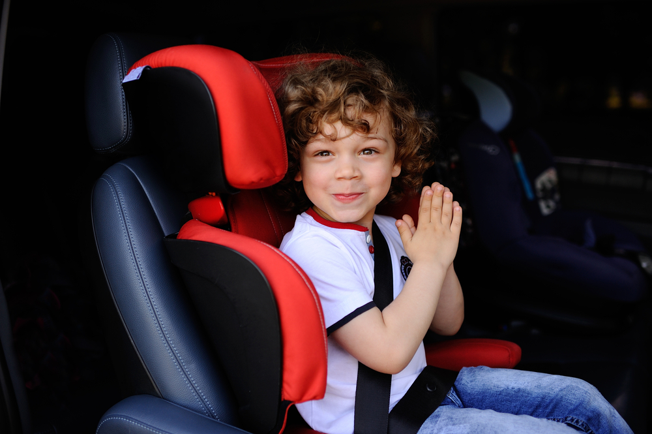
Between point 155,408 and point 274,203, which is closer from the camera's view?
point 155,408

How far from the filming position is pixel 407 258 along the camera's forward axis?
3.76 ft

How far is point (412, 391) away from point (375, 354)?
171 mm

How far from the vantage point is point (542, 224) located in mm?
2275

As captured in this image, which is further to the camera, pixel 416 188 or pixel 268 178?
pixel 416 188

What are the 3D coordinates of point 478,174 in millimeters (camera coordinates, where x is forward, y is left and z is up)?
(1869, -588, 164)

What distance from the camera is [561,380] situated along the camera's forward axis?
3.29ft

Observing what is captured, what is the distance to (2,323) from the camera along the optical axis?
1.02 metres

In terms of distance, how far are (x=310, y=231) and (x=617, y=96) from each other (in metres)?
3.28

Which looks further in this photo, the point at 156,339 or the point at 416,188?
the point at 416,188

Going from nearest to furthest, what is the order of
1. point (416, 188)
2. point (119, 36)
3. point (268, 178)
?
point (268, 178) < point (119, 36) < point (416, 188)

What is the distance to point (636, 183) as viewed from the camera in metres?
2.54

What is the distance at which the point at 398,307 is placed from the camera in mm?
896

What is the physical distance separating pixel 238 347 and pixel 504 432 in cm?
50

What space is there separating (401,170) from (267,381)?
0.62 m

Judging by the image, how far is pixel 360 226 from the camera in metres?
1.04

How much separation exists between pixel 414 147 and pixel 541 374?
1.86 ft

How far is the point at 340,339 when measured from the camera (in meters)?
0.89

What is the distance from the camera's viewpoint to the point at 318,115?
3.18 ft

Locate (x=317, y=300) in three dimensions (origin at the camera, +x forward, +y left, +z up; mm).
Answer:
(791, 13, -136)

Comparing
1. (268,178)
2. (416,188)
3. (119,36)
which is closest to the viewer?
(268,178)

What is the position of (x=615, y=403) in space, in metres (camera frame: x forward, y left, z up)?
(1.34, -0.80, -0.51)

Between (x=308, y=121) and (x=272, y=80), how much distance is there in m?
0.15
